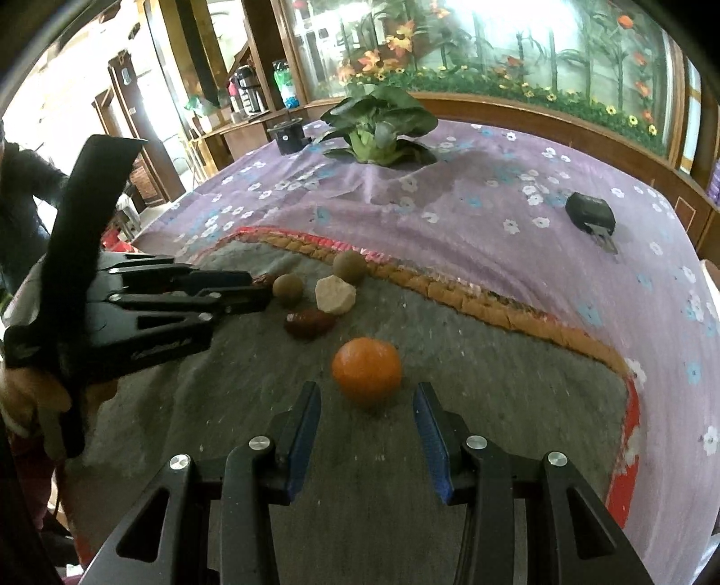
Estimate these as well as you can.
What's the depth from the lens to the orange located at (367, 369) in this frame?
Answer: approx. 124 millimeters
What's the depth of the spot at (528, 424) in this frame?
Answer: approx. 117 millimeters
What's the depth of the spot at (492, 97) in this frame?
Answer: approx. 761 millimeters
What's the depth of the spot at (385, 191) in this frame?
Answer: approx. 252 millimeters
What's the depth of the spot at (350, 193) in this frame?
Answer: approx. 284 millimeters
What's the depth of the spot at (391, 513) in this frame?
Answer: approx. 107 millimeters
